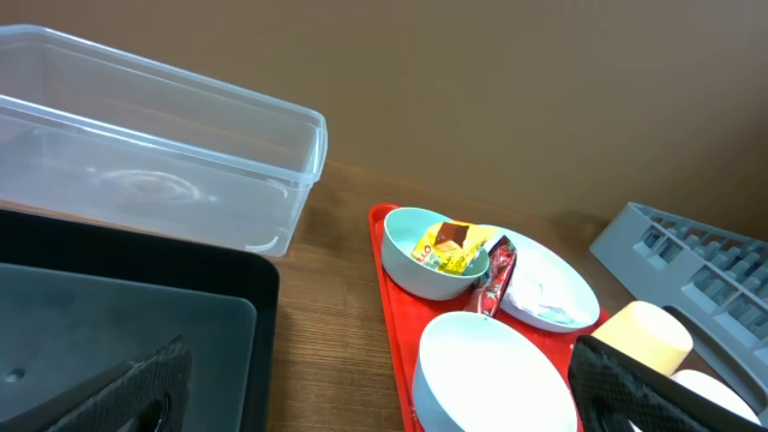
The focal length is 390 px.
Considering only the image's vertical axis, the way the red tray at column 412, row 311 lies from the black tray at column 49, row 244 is down.
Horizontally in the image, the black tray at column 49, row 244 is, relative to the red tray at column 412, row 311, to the left.
